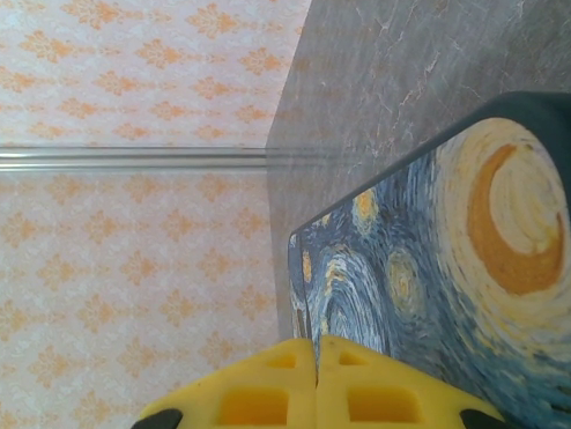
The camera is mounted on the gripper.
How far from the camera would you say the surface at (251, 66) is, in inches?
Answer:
23.1 inches
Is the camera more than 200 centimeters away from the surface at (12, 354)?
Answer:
no
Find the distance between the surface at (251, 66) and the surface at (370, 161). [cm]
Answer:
33.6 centimeters
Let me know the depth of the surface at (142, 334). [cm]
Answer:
75.2 centimeters
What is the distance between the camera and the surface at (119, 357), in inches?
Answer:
29.1 inches
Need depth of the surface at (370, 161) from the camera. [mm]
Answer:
307 millimeters
